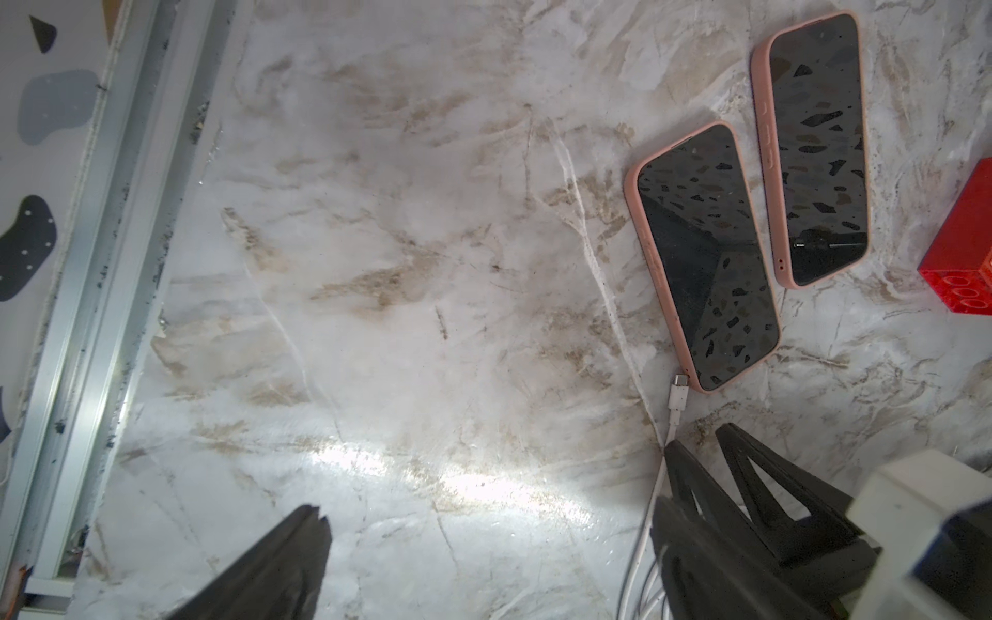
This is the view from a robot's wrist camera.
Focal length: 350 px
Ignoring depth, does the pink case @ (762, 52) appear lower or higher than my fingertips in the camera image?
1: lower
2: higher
2
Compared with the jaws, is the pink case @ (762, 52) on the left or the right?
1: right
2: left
1
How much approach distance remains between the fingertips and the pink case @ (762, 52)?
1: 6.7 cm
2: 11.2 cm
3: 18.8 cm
3
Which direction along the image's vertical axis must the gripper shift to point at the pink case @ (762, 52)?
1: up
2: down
1
